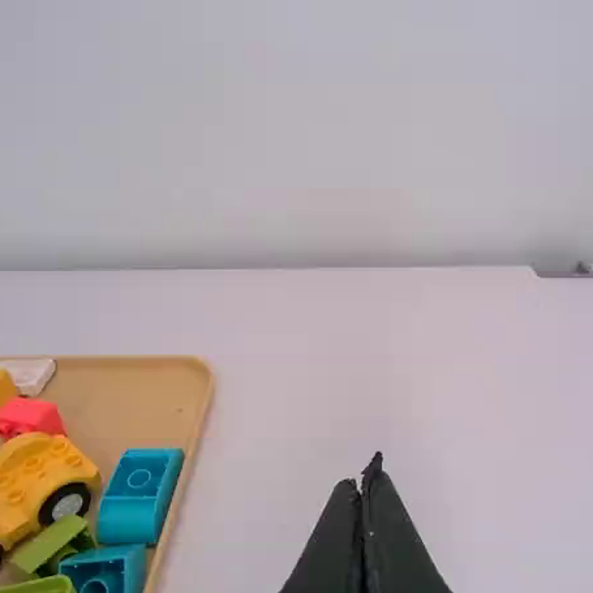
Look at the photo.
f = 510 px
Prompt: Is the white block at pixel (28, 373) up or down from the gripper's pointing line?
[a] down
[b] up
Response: a

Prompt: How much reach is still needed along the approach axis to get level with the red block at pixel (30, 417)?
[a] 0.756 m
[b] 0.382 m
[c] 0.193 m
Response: c

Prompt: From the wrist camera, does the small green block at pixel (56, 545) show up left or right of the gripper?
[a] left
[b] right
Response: a

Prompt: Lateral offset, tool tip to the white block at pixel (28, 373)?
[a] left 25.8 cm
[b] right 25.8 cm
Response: a

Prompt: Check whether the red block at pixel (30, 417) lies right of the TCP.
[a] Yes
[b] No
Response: b

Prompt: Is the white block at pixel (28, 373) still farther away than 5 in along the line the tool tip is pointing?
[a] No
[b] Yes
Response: b

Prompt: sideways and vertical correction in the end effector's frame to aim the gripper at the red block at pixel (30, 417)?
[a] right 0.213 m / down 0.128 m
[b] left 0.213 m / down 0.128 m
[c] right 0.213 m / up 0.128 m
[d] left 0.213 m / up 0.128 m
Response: b

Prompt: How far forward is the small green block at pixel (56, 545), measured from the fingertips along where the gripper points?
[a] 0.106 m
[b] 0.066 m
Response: a

